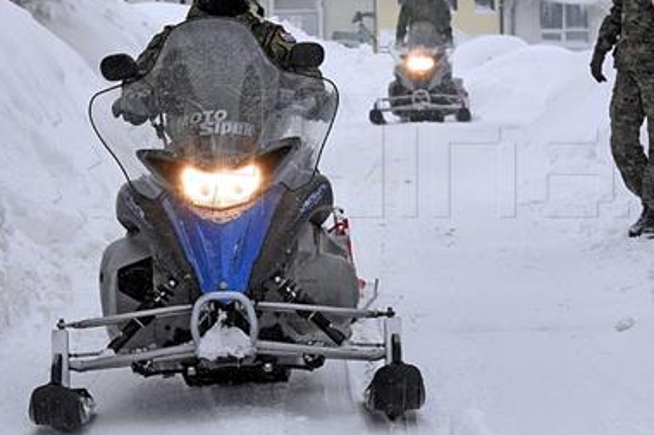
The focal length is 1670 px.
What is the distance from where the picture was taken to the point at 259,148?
702 centimetres

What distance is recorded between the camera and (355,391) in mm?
7356

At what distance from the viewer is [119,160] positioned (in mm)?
7509

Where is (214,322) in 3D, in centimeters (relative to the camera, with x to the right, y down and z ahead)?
(-44, 41, 653)

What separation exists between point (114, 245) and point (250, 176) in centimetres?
83

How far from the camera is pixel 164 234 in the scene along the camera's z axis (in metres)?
6.83

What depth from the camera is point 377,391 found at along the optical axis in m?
6.56

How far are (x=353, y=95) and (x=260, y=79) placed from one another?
23.1 meters

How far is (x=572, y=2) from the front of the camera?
170 feet

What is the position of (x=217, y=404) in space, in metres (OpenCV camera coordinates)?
(-0.47, 0.80, 7.15)

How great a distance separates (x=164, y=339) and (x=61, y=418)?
584 mm

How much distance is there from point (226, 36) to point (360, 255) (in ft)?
14.9

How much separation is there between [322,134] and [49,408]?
177cm

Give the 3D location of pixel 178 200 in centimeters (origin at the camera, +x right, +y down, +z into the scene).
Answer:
(-61, -7, 683)

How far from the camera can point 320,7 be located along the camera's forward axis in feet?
165

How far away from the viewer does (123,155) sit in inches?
290

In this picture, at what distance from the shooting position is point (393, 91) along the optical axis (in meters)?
23.9

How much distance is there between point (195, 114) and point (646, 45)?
5.60 m
